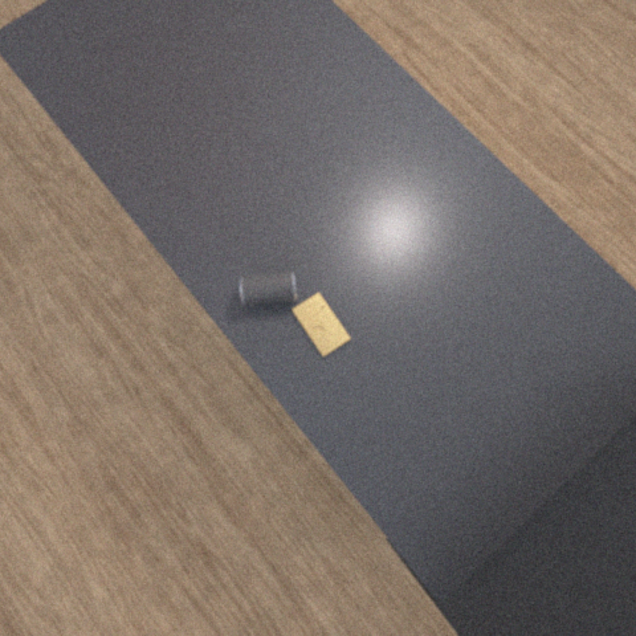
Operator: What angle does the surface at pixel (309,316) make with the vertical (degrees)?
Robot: 90 deg
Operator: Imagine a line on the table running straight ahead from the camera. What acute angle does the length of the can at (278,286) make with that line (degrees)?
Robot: 83 deg
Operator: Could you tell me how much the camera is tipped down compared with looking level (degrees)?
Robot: 75 deg
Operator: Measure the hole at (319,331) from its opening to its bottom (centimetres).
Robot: 0.4 cm
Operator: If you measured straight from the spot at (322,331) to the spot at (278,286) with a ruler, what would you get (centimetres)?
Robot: 14.3 cm
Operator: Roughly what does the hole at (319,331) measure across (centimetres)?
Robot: 3.0 cm
